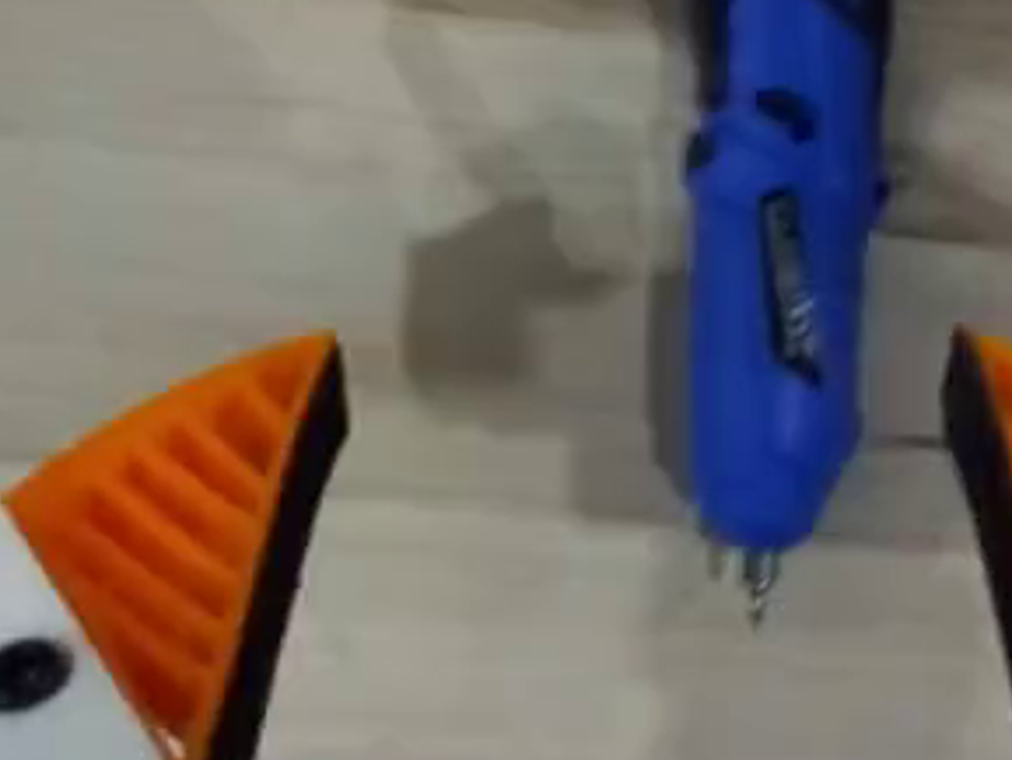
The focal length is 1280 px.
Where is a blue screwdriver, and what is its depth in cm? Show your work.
Pixel: (789, 166)
Endpoints: (683, 170), (883, 178)
Apparent size = √((883 - 683)² + (178 - 170)²) = 200 px
True size ≈ 5.2 cm
Depth = focal length · true size / apparent size = 1280 · 5.2 / 200 = 33.3 cm
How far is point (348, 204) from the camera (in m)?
0.358
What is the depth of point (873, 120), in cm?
33.7
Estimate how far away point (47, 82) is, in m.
0.350
